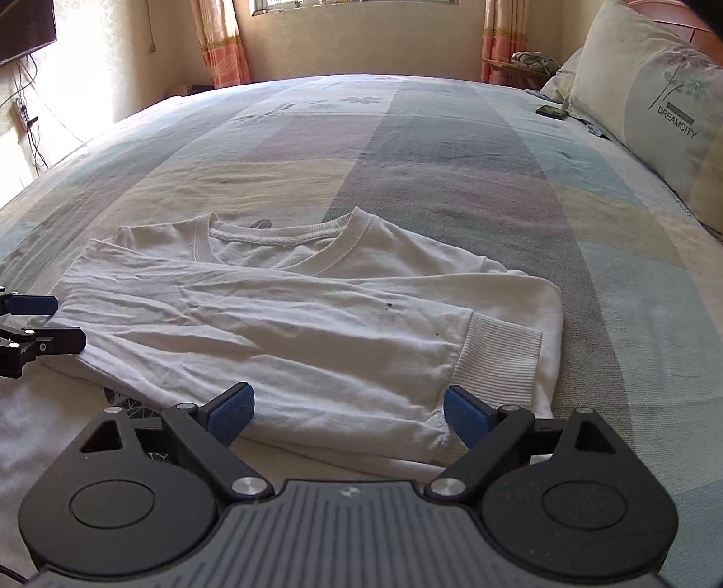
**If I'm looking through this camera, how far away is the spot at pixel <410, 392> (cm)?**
15.8

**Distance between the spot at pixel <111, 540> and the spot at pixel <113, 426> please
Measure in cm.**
4.6

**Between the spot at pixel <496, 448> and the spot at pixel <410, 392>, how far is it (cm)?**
8.8

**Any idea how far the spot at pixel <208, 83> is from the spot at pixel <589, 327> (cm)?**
271.5

